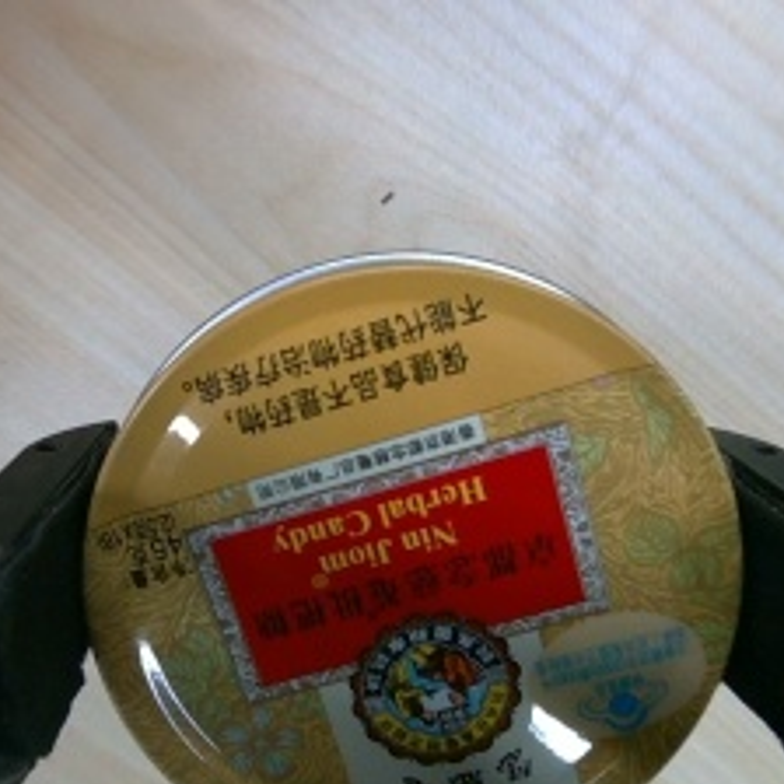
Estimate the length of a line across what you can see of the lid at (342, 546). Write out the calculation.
True size ≈ 5.9 cm
Edge pixels: (89, 546), (736, 546)
Size in pixels = 736 - 89 = 647 px
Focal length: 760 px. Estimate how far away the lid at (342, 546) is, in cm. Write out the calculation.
Depth = focal length · true size / size in pixels = 760 · 5.9 / 647 = 6.9 cm
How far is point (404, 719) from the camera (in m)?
0.071
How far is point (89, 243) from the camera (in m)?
0.169
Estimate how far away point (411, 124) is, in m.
0.166
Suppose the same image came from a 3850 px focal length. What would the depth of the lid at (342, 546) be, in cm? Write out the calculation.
Depth = focal length · true size / size in pixels = 3850 · 5.9 / 647 = 35.1 cm
